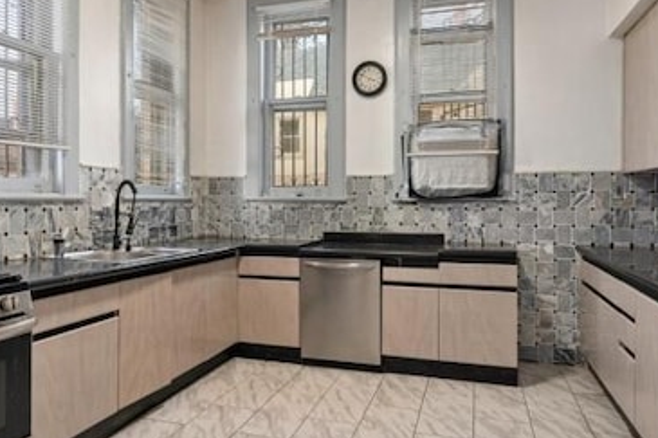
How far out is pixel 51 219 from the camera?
9.58 feet

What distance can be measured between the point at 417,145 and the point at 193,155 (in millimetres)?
1849

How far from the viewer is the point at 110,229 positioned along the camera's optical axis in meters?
3.38

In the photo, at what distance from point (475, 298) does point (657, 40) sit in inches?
70.0

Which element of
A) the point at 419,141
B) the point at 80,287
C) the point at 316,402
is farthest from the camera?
the point at 419,141

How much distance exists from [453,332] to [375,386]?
61 cm

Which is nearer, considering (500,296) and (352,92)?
(500,296)

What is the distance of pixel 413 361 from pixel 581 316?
47.5 inches

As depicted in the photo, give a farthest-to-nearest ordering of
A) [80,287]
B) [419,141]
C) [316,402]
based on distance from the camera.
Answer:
[419,141]
[316,402]
[80,287]

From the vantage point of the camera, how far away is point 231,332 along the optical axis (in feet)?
12.5

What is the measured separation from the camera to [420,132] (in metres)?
4.01

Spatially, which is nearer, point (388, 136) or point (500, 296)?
point (500, 296)

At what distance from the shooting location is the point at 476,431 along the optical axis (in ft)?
9.08

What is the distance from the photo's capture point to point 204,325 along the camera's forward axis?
343cm

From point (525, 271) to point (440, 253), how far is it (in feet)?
2.67

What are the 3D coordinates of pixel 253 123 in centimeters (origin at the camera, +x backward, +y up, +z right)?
(-447, 81, -64)

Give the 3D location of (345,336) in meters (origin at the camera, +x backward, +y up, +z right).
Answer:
(-3.69, -0.79, 0.11)

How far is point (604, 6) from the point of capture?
12.2 ft

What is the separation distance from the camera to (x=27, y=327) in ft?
6.33

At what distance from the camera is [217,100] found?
4.57 m

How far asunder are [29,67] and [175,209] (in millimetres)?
1597

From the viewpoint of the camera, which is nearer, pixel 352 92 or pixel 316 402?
pixel 316 402

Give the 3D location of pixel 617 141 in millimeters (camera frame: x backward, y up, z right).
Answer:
(-3779, 540, 1984)
